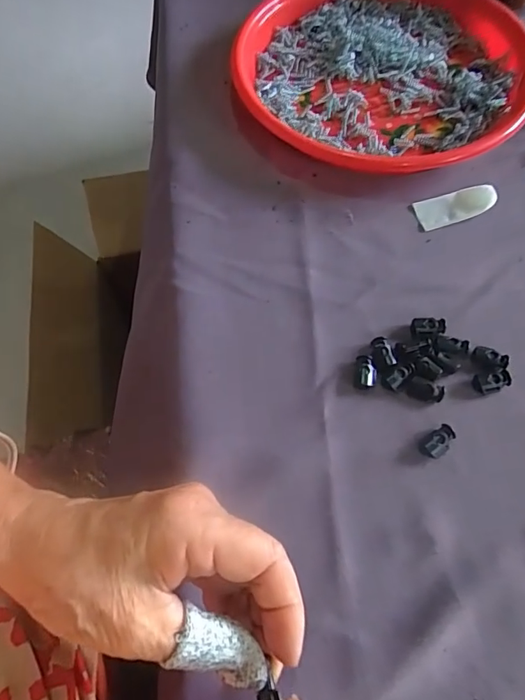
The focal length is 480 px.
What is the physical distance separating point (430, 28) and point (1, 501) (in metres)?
0.478

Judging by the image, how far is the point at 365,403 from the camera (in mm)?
291

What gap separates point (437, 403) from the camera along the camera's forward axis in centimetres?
28.7

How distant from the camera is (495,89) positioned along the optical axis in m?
0.374

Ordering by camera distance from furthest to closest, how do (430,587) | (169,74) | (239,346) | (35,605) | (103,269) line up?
(103,269), (169,74), (239,346), (430,587), (35,605)

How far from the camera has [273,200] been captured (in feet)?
1.177

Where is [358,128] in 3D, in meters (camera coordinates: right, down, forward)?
(0.076, -0.175, 0.378)

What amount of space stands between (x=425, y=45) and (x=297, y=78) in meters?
0.113

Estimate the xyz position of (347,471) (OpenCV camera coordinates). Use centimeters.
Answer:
(4.8, 7.0, 27.4)

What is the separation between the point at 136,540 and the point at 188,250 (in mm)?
213

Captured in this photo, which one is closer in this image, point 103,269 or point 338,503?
point 338,503

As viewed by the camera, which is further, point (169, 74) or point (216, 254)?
point (169, 74)

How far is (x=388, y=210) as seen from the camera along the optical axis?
0.351 meters

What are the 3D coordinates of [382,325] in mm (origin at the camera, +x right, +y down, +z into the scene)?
(79, -16, 314)

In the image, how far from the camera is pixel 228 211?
0.357 metres

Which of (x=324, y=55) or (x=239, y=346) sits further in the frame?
(x=324, y=55)

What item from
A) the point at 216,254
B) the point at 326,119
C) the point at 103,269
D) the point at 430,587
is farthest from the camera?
the point at 103,269

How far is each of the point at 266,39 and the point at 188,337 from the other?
0.942 ft

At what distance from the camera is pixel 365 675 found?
231 mm

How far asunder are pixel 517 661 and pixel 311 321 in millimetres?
210

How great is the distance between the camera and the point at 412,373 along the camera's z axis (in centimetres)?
29.2

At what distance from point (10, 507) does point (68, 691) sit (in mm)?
104

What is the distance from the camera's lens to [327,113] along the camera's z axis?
1.257ft
